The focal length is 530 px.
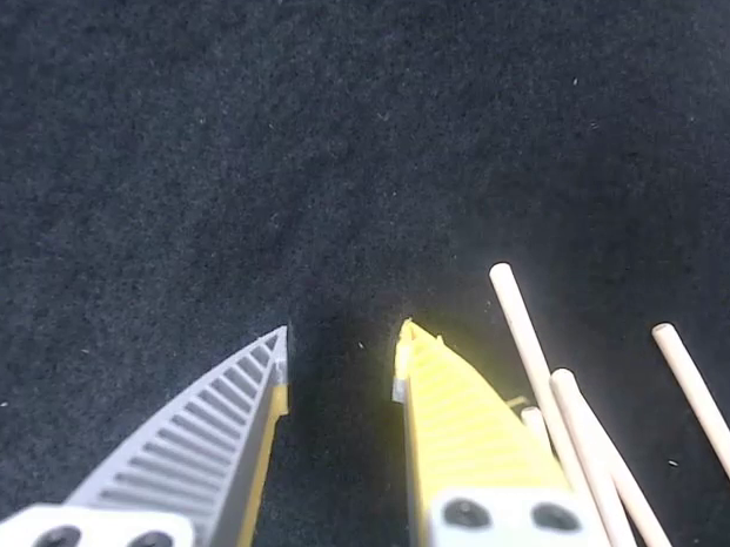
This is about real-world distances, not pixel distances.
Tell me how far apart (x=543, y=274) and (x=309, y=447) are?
0.077m

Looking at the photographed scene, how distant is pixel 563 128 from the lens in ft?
0.486

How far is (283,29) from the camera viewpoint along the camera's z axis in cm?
13.8

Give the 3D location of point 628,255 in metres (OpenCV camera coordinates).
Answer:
(0.072, -0.005, 0.149)

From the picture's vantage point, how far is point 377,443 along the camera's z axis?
0.140 m

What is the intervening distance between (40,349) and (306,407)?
0.067m

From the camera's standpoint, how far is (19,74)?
130mm

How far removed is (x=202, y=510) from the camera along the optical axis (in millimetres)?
78

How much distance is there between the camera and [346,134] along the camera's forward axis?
0.460ft

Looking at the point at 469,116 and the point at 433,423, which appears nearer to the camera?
the point at 433,423

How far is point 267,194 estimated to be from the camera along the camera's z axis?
13.7 centimetres

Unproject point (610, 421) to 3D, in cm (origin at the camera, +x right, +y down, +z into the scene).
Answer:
(6.6, 4.0, 14.8)

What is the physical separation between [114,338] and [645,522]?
0.145 metres

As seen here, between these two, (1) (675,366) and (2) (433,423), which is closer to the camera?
(2) (433,423)

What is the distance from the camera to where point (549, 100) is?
0.484 feet

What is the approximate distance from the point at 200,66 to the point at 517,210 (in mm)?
91

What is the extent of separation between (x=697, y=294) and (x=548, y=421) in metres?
0.056

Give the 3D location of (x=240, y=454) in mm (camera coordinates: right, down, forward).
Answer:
(-21, 31, 90)

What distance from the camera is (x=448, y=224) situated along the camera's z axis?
0.471 feet

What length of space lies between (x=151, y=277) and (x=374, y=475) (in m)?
0.077

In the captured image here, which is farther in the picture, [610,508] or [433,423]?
[610,508]
